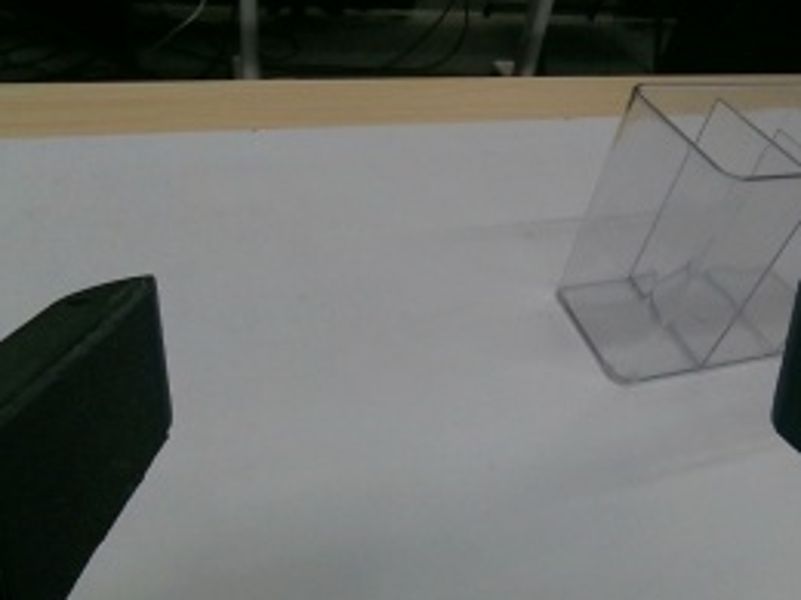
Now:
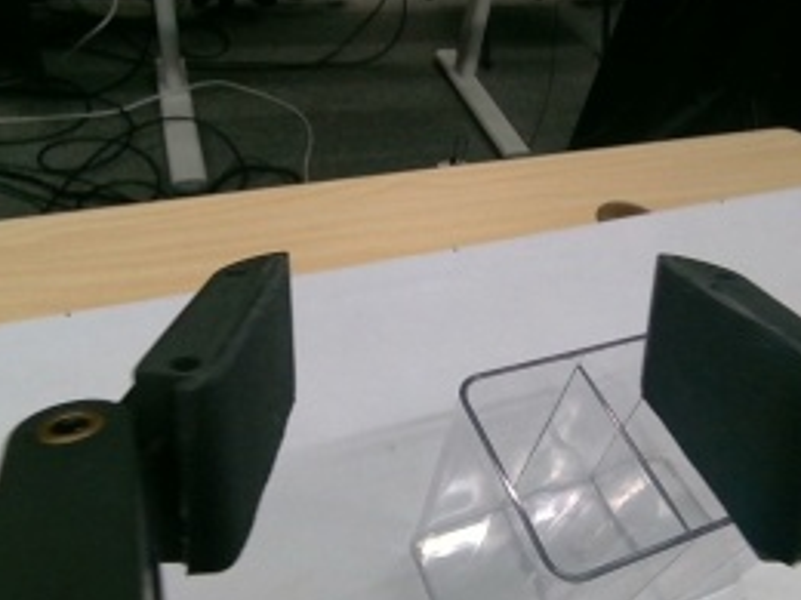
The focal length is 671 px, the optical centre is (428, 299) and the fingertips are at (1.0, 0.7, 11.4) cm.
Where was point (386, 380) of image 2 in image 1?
[522, 192]
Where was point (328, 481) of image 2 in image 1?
[469, 252]
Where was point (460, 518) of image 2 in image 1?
[598, 281]
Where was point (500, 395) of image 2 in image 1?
[668, 98]
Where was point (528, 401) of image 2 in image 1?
[690, 106]
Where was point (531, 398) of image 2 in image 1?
[691, 105]
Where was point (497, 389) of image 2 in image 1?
[665, 94]
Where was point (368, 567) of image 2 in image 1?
[515, 306]
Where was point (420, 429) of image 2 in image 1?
[555, 226]
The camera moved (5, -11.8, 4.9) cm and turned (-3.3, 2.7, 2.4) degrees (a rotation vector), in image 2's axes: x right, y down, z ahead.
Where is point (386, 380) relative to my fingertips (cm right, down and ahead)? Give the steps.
Match in image 1: (522, 192)
Lens distortion: small
With the camera's turn undone = (522, 192) rotated by (3.3, -2.7, -2.4) degrees = (485, 149)
Parallax in y = 149 − 380 = -231 px
Pixels from centre = 149 − 299 = -150 px
Depth = (focal length × move down − pixels from centre × move ahead) ÷ parallax = (671 × (-11.8) − (-150) × 4.9) ÷ (-231) = (-7917.8 − (-735)) ÷ (-231) = -7182.8 ÷ (-231) = 31.1 cm
Right of the camera = (x − centre x) × depth ÷ focal length = (386 − 428) × 31.1 ÷ 671 = -1.9 cm
Down from the camera = (y − centre y) × depth ÷ focal length = (380 − 299) × 31.1 ÷ 671 = 3.8 cm
Offset = (right, down, depth) − fingertips = (-1.9, 3.8, 31.1) − (1.0, 0.7, 11.4) = (-2.9, 3.1, 19.7) cm
Is that point where the fingertips would close? no
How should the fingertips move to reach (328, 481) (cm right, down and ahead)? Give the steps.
Match in image 1: (469, 252)
Lens distortion: small
With the camera's turn undone = (469, 252) rotated by (3.3, -2.7, -2.4) degrees = (435, 212)
Parallax in y = 212 − 481 = -269 px
Pixels from centre = 212 − 299 = -87 px
Depth = (focal length × move down − pixels from centre × move ahead) ÷ parallax = (671 × (-11.8) − (-87) × 4.9) ÷ (-269) = (-7917.8 − (-426.3)) ÷ (-269) = -7491.5 ÷ (-269) = 27.8 cm
Right of the camera = (x − centre x) × depth ÷ focal length = (328 − 428) × 27.8 ÷ 671 = -4.1 cm
Down from the camera = (y − centre y) × depth ÷ focal length = (481 − 299) × 27.8 ÷ 671 = 7.5 cm
Offset = (right, down, depth) − fingertips = (-4.1, 7.5, 27.8) − (1.0, 0.7, 11.4) = (-5.1, 6.8, 16.4) cm
Is that point where the fingertips would close? no
